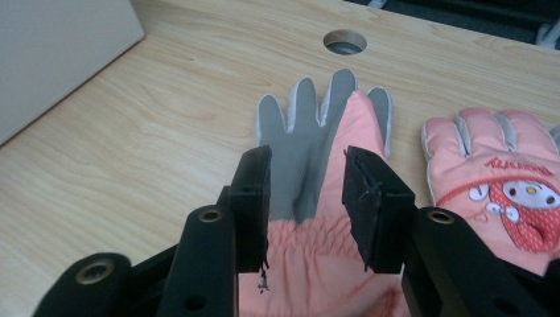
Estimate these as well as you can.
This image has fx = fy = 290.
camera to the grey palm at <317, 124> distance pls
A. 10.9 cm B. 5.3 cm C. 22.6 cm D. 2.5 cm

C

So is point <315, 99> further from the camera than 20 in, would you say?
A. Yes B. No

B

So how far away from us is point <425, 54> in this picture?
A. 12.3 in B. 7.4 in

A

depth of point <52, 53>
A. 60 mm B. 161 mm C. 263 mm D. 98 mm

C

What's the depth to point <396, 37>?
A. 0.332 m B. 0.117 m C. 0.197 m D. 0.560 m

A

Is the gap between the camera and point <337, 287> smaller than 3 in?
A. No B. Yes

A

